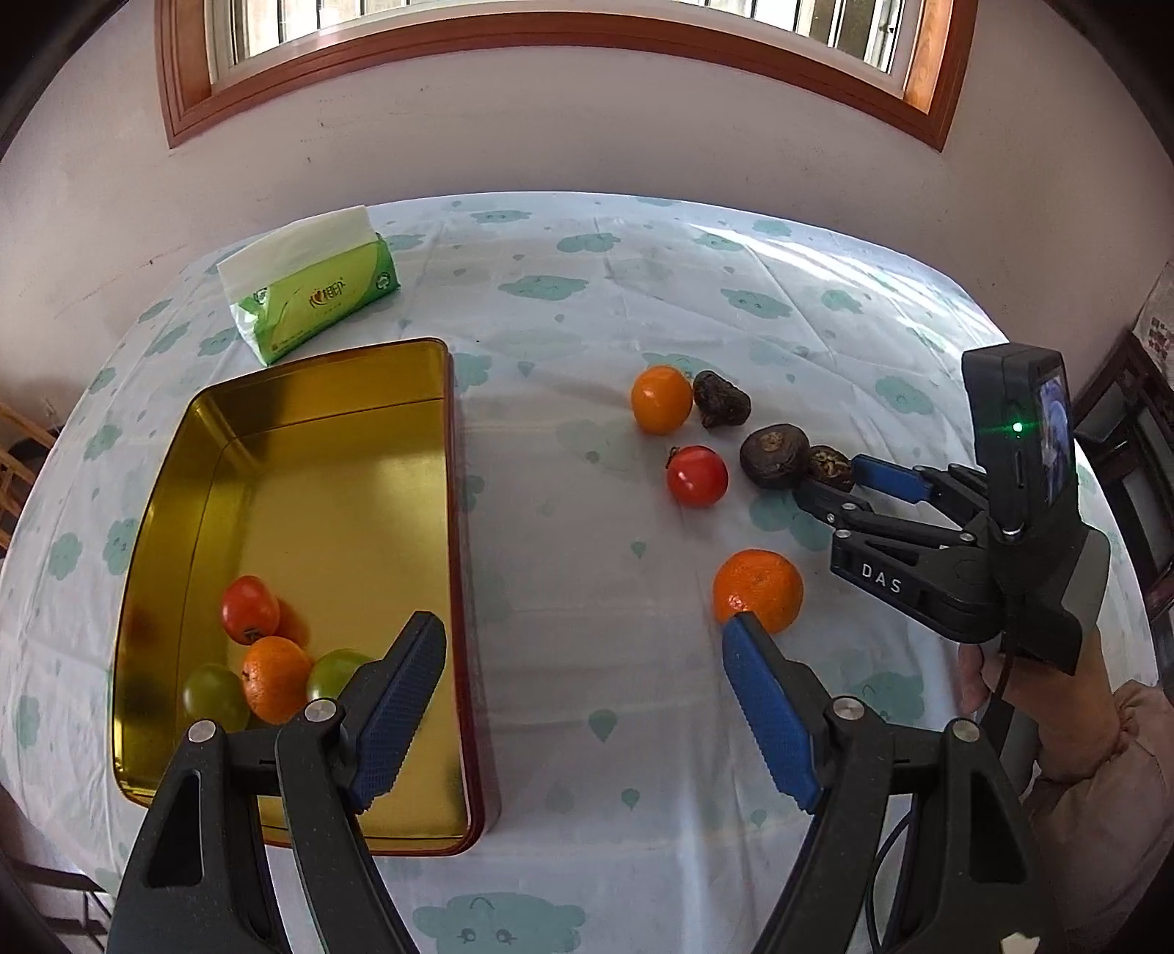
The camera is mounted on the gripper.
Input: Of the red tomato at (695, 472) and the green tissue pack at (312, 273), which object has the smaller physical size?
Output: The red tomato.
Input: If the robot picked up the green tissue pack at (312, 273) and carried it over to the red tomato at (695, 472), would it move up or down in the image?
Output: Down.
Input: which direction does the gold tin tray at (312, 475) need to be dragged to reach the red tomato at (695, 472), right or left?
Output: Right.
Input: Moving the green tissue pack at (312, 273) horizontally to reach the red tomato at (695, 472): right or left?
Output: Right.
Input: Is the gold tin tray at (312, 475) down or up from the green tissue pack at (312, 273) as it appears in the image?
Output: Down.
